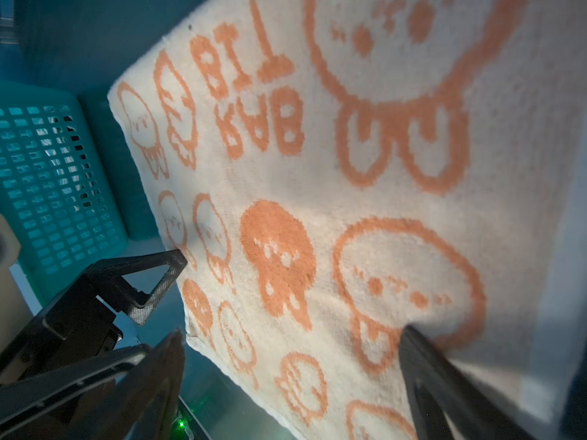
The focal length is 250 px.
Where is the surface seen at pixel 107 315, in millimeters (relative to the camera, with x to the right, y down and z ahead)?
(-154, 73, 201)

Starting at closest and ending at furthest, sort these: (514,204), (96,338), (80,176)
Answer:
(514,204), (96,338), (80,176)

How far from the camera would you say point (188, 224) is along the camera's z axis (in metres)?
0.177

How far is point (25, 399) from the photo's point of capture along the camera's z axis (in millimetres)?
108

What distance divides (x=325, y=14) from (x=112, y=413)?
0.378 feet

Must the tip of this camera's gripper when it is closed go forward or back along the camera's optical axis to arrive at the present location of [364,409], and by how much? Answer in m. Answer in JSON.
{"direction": "forward", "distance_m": 0.024}

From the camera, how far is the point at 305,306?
12.1cm

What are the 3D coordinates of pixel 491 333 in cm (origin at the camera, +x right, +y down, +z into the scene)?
(5.8, 3.1, 7.7)

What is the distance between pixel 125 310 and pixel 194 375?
20.7 centimetres

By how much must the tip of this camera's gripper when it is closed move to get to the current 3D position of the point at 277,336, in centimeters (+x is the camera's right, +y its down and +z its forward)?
(-0.5, 1.9, 5.3)

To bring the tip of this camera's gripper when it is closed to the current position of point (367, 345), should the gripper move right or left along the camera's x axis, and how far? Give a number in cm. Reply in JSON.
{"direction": "right", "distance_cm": 3.5}

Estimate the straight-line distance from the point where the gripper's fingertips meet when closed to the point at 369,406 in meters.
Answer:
0.056

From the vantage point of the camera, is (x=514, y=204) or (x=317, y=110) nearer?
(x=514, y=204)

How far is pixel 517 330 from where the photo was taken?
0.073m

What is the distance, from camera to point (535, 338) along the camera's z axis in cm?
7.1

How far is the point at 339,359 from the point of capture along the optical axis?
0.119 metres

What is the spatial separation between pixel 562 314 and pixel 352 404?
9.4cm

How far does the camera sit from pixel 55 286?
0.271 metres

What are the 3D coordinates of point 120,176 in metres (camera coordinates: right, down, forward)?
(-0.198, -0.047, 0.272)

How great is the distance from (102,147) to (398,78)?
0.339 m

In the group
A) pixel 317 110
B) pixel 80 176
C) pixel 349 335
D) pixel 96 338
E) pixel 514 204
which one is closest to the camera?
pixel 514 204

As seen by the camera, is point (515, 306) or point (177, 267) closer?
point (515, 306)

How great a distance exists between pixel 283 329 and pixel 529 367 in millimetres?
101

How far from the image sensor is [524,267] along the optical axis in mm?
66

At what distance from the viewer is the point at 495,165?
0.203 feet
